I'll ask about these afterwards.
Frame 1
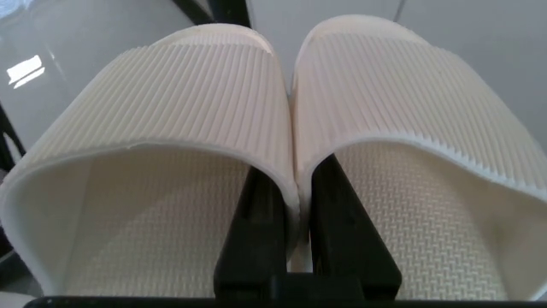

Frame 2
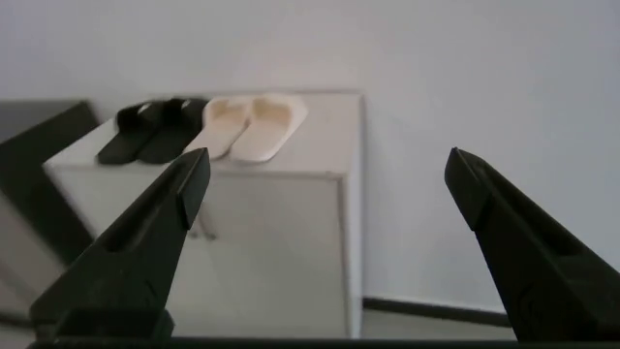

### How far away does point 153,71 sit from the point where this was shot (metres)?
0.77

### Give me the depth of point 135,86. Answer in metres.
0.80

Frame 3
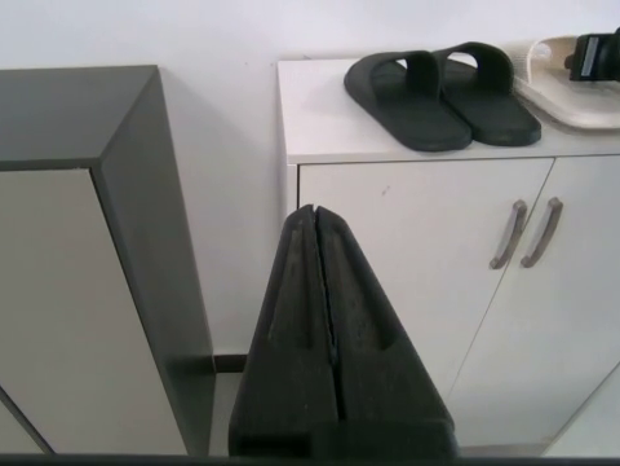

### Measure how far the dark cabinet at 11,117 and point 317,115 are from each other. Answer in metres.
0.35

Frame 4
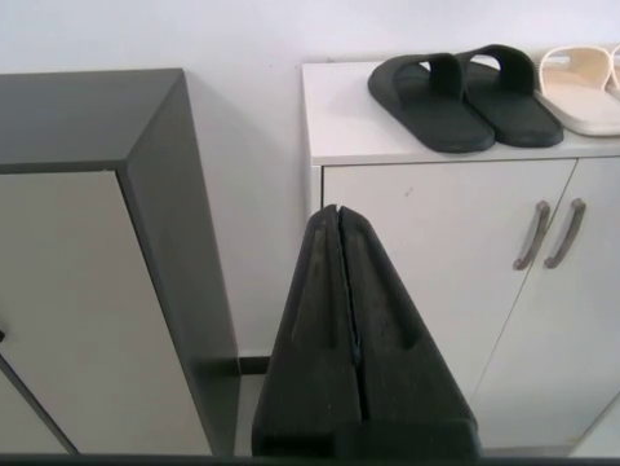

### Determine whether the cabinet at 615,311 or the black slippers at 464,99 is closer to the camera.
black slippers

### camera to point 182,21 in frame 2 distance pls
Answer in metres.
0.68

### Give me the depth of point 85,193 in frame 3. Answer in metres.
0.40

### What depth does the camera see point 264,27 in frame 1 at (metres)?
0.43

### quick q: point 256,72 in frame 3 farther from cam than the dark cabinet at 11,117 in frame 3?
yes

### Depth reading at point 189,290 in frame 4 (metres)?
0.62

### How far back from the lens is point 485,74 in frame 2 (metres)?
0.66

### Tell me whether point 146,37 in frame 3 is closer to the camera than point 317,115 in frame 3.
no

